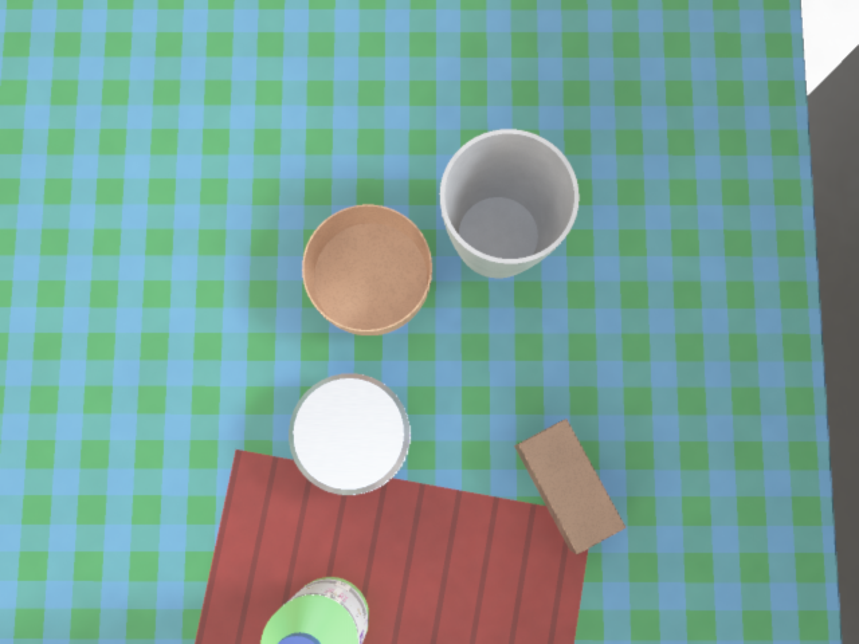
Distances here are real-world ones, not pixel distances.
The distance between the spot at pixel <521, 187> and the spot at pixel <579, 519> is 0.242 meters.
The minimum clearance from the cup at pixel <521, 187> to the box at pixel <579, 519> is 0.108 meters.
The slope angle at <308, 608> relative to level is 66 deg.
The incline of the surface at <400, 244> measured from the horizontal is 0 deg.
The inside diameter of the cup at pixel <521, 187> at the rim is 0.084 meters.
